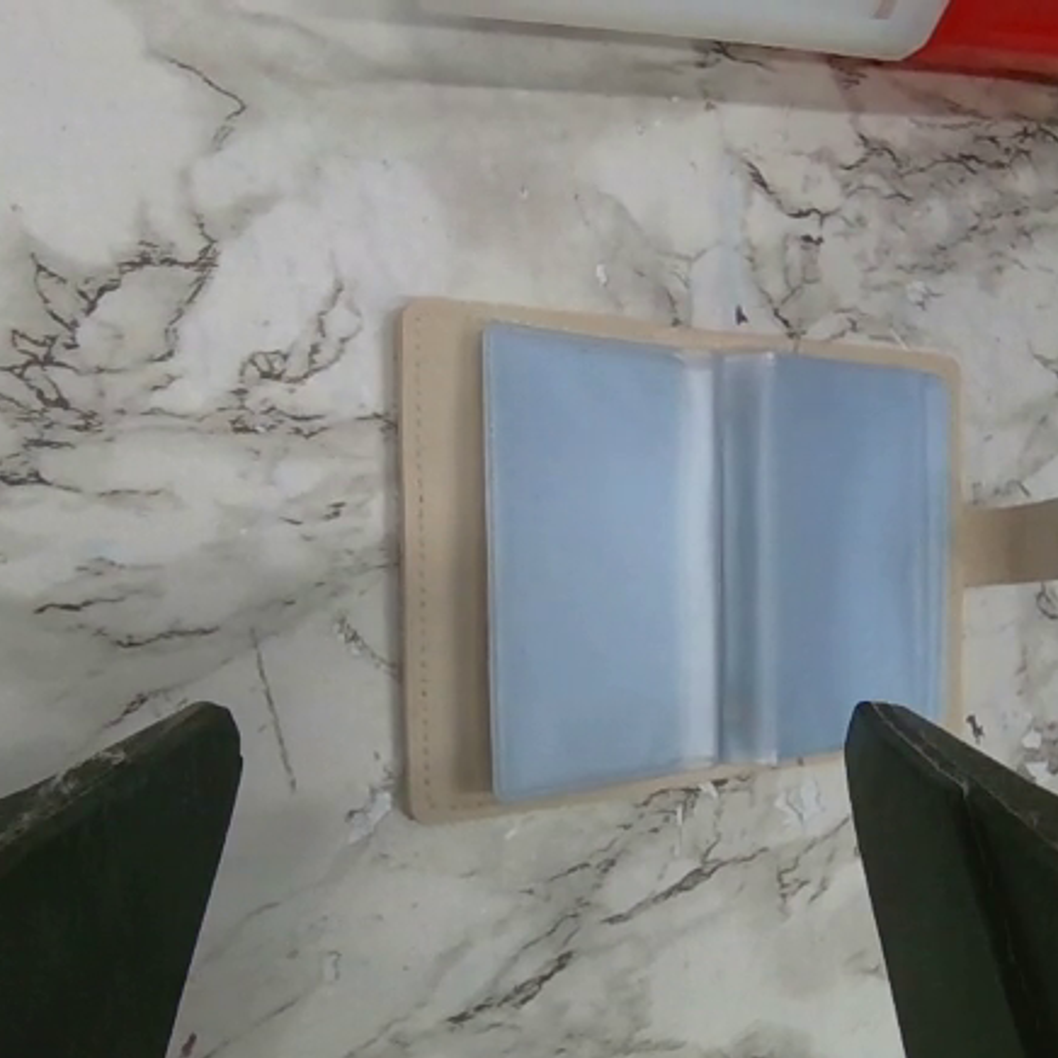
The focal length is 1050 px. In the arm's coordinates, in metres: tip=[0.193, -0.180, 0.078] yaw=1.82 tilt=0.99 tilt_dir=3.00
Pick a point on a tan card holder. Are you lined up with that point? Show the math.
Tan card holder: at (1027, 544)
Spot straight below the gripper: (382, 693)
Offset right in the image ≈ 0.168 m
Offset up in the image ≈ 0.033 m
Image right, in the arm's axes = (cos(yaw), sin(yaw)) = (cos(1.82), sin(1.82)) = (-0.247, 0.969)
Image up, in the arm's axes = (-sin(yaw), cos(yaw)) = (-0.969, -0.247)
Move = offset right × image right + offset up × image up = 0.168 × (-0.247, 0.969) + 0.033 × (-0.969, -0.247) = (-0.073, 0.155) m
Goal = tip + move = (0.193, -0.180) + (-0.073, 0.155) = (0.120, -0.025) m
Length of the move = √((-0.073)² + 0.155²) = 0.171 m
Lined up (within 0.02 m)? 0.171 ≥ 0.02, so no
